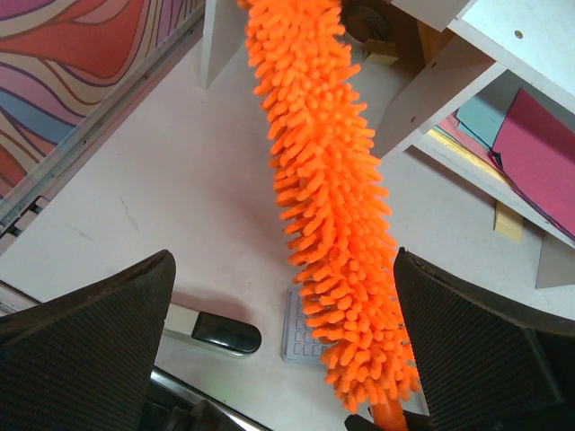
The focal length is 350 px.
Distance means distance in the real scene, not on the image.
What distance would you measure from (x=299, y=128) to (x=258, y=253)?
0.19 metres

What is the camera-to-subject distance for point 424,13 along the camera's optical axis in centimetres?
24.0

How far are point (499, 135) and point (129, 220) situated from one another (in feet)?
1.42

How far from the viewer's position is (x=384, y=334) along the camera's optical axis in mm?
255

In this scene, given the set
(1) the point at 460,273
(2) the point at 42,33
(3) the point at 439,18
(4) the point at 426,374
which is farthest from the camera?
(1) the point at 460,273

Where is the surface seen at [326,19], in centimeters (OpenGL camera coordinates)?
(3.1, 15.6, -27.9)

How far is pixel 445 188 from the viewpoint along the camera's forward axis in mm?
533

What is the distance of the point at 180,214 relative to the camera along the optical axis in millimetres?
406

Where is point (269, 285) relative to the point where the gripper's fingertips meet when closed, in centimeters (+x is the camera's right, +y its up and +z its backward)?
(-1.9, -6.3, -26.0)

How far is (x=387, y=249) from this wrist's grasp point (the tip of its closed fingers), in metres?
0.15

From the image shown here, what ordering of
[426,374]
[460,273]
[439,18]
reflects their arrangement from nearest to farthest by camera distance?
[426,374]
[439,18]
[460,273]

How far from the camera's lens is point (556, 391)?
61 mm

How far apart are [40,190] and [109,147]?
0.10 meters

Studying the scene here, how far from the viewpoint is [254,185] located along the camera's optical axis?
0.44m

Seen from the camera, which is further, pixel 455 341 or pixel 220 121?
pixel 220 121

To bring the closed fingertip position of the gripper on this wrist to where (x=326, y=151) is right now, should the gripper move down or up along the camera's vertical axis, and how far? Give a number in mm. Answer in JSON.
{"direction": "up", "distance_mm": 67}

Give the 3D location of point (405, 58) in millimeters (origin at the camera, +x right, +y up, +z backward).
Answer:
(200, 265, -593)

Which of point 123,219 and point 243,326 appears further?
point 123,219

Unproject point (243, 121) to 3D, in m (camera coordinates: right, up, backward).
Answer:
(-0.058, 0.124, -0.467)

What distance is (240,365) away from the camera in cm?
37.4

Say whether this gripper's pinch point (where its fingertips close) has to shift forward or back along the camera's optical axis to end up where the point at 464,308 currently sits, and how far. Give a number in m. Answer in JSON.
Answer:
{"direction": "back", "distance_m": 0.060}

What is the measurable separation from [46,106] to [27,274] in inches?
7.14

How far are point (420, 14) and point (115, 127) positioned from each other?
0.35m

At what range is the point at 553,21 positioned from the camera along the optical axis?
29.6 centimetres

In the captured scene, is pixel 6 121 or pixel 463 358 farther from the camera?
pixel 6 121

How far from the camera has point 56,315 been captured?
0.08 metres

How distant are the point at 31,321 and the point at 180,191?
0.35m
